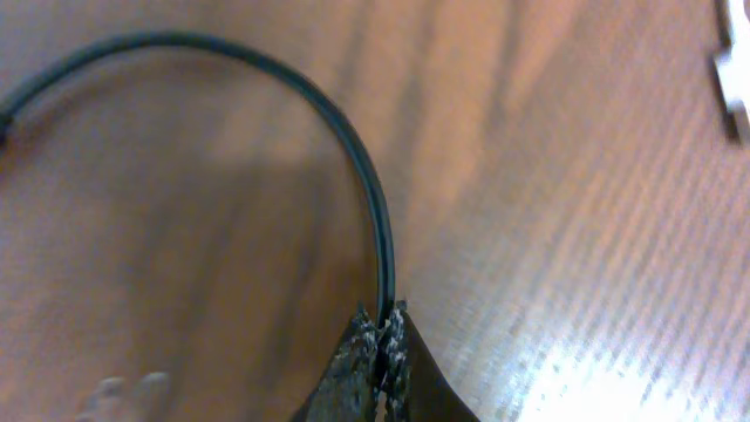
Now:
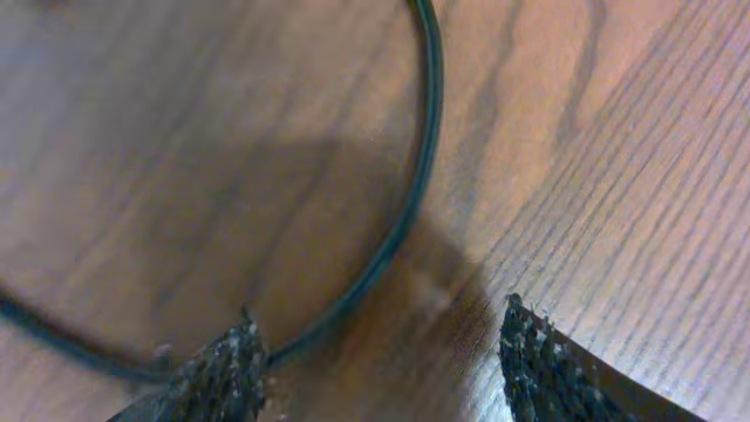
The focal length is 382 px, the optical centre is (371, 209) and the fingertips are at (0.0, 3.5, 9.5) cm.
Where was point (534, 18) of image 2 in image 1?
[452, 8]
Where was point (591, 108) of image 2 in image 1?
[517, 94]
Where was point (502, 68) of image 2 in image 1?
[424, 63]
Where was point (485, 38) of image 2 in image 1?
[405, 33]
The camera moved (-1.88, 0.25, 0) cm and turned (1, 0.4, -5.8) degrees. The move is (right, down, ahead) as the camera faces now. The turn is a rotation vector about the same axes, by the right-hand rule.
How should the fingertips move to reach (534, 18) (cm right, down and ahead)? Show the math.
Same point in image 1: (452, 8)
Lens distortion: small
Without the rotation = (452, 8) rotated by (-1, -0.4, 5.8) degrees = (468, 26)
Shift in x = 468 − 534 = -66 px
Pixels from centre = 468 − 371 = 97 px
Depth = (focal length × move right − pixels from centre × move ahead) / shift = (382 × (-1.88) − 97 × 0) / (-66) = (-718.16 − 0) / (-66) = -718.16 / (-66) = 10.9 cm
Right of the camera = (x − centre x) × depth / focal length = (534 − 371) × 10.9 / 382 = 4.7 cm
Down from the camera = (y − centre y) × depth / focal length = (18 − 209) × 10.9 / 382 = -5.5 cm
Offset = (right, down, depth) − fingertips = (4.7, -5.5, 10.9) − (0.0, 3.5, 9.5) = (4.7, -9.0, 1.4) cm
Between the fingers? no
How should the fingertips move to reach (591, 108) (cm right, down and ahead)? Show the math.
Same point in image 1: (517, 94)
Lens distortion: small
Without the rotation = (517, 94) rotated by (-1, -0.4, 5.8) degrees = (524, 117)
Shift in x = 524 − 591 = -67 px
Pixels from centre = 524 − 371 = 153 px
Depth = (focal length × move right − pixels from centre × move ahead) / shift = (382 × (-1.88) − 153 × 0) / (-67) = (-718.16 − 0) / (-67) = -718.16 / (-67) = 10.7 cm
Right of the camera = (x − centre x) × depth / focal length = (591 − 371) × 10.7 / 382 = 6.2 cm
Down from the camera = (y − centre y) × depth / focal length = (108 − 209) × 10.7 / 382 = -2.8 cm
Offset = (right, down, depth) − fingertips = (6.2, -2.8, 10.7) − (0.0, 3.5, 9.5) = (6.2, -6.3, 1.2) cm
Between the fingers? no
